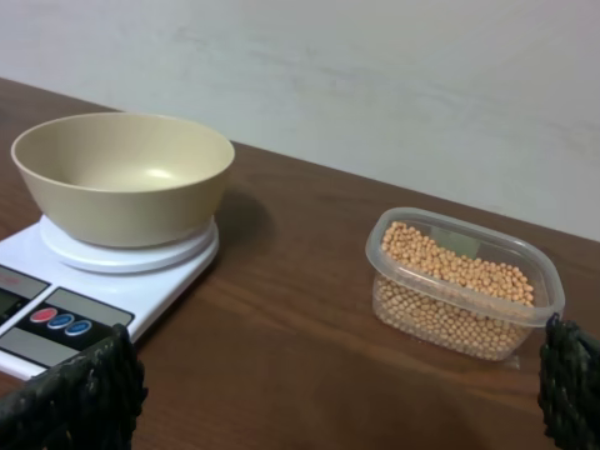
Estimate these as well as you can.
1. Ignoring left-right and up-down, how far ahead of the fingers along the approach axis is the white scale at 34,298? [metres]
0.167 metres.
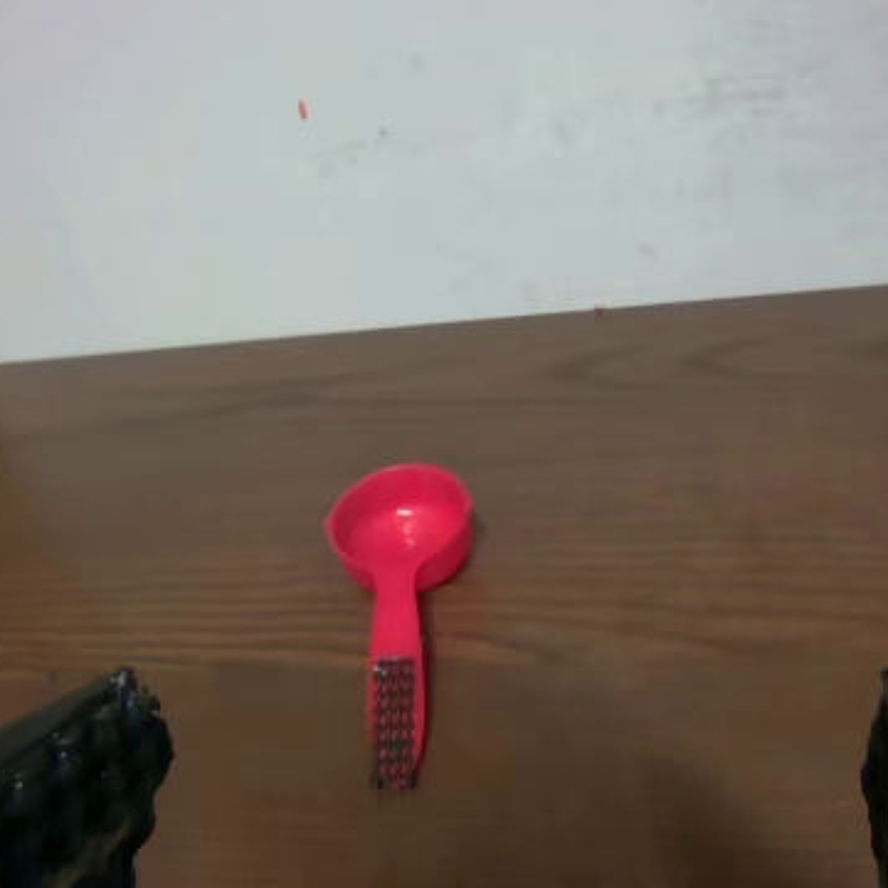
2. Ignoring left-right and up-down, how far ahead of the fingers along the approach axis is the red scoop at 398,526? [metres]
0.256 metres.
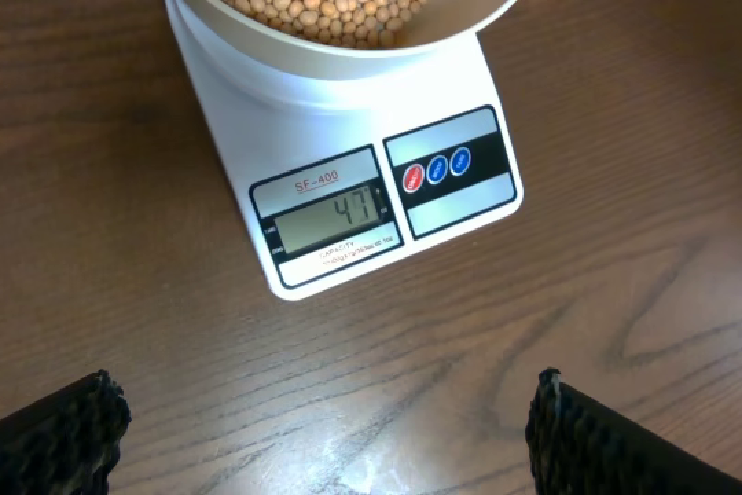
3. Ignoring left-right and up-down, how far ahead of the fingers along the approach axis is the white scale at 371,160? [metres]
0.154 metres.
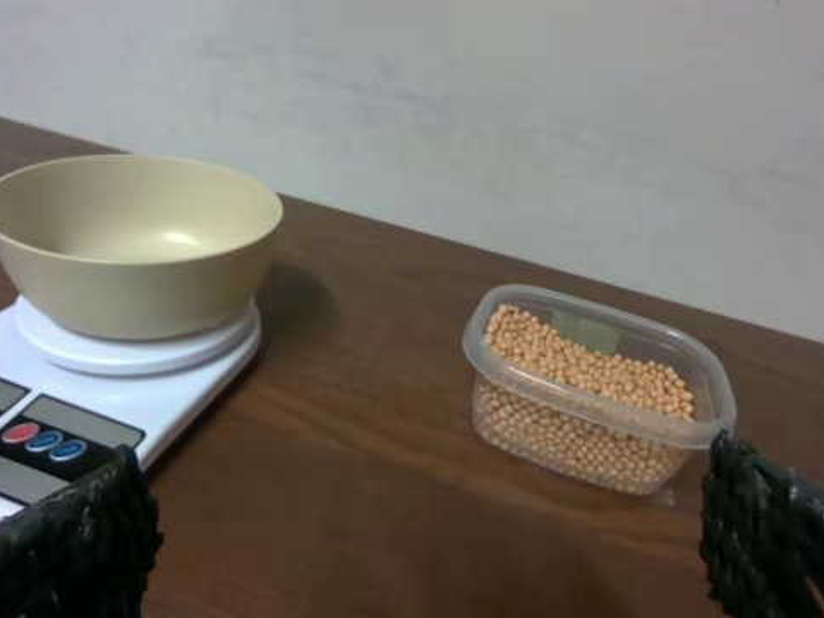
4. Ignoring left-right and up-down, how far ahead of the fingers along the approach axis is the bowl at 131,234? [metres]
0.311 metres.
